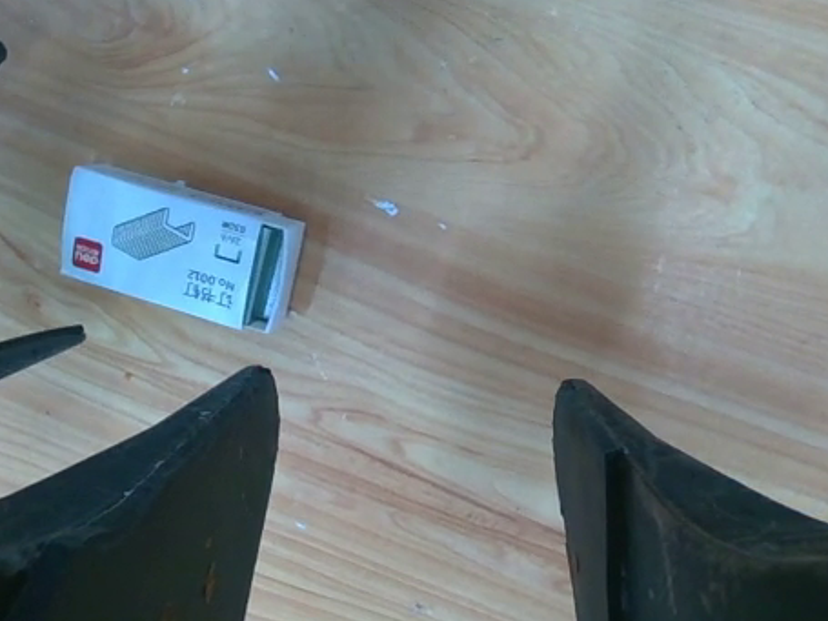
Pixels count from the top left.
How wide does the small white labelled box at (164, 243) measure (cm)? Leave out the unit.
3.2
The small white labelled box at (164, 243) length (cm)? Leave out the unit.
6.4
Give me the depth of the small white labelled box at (164, 243). Use cm. Leave out the unit.
20.2
